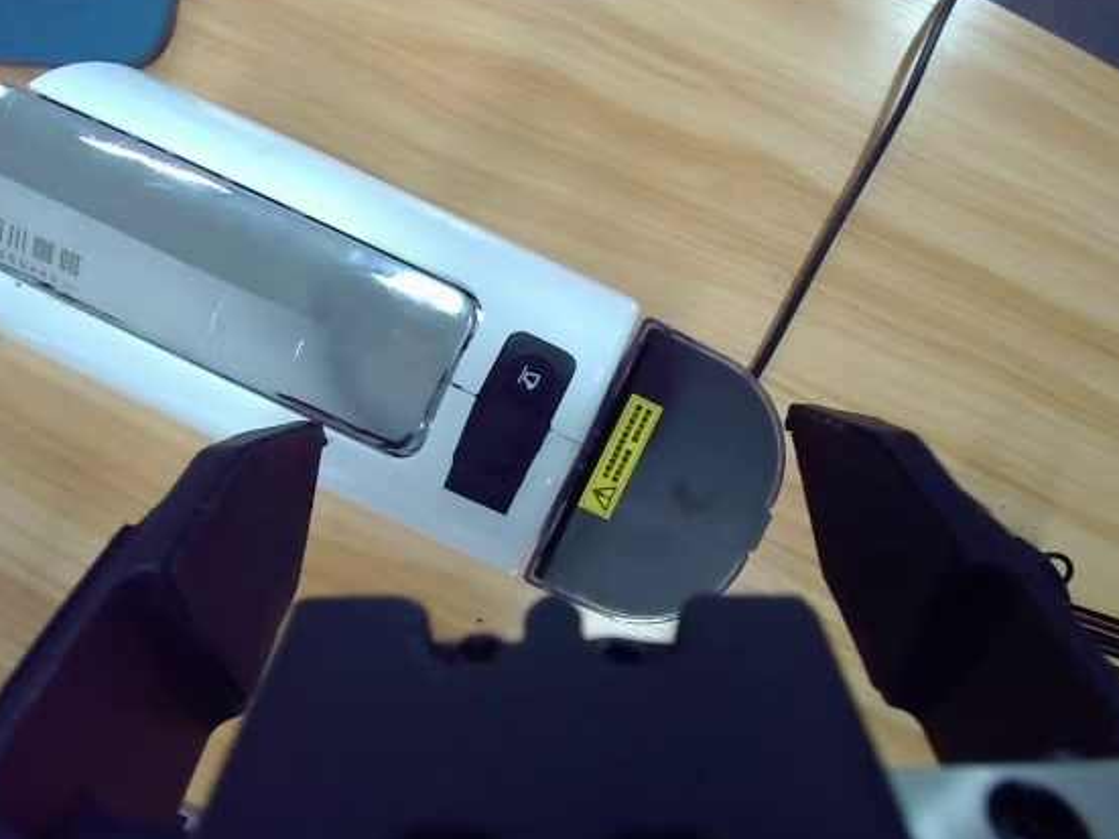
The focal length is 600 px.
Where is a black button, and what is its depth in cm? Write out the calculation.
Location: (510, 417)
Endpoints: (474, 500), (544, 341)
Span in pixels = sqrt((544 - 474)^2 + (500 - 341)^2) = 174 px
Real span ≈ 4.7 cm
Depth = focal length * real span / span in pixels = 600 * 4.7 / 174 = 16.2 cm
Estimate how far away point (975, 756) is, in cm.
7.4
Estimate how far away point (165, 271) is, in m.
0.164
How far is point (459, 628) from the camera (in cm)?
38.8
